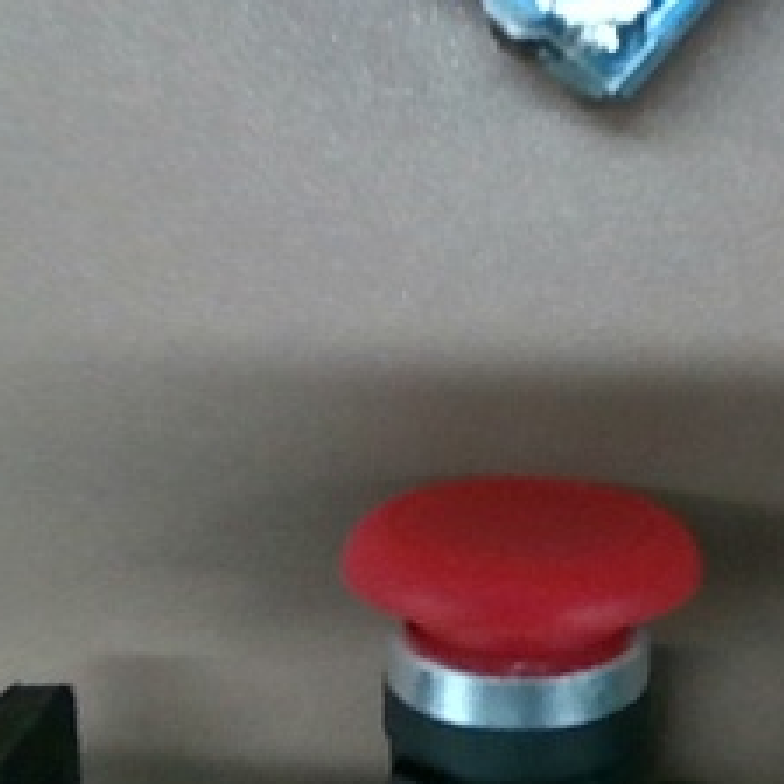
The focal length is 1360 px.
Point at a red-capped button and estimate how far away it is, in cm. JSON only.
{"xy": [512, 575], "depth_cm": 13.8}
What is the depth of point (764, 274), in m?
0.166
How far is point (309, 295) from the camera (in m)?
0.166
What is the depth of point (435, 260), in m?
0.166
